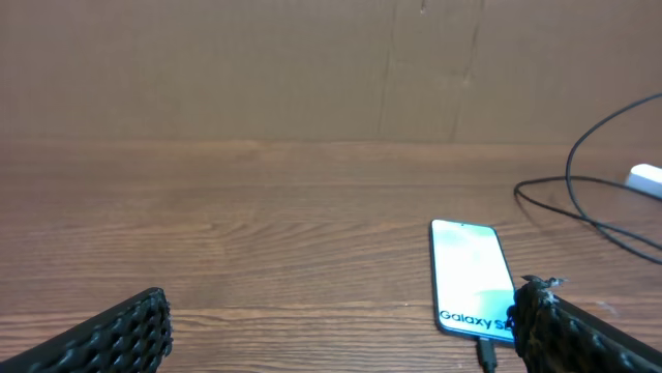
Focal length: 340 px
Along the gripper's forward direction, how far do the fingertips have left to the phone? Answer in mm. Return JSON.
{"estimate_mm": 182}

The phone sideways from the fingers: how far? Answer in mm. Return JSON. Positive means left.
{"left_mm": -137}

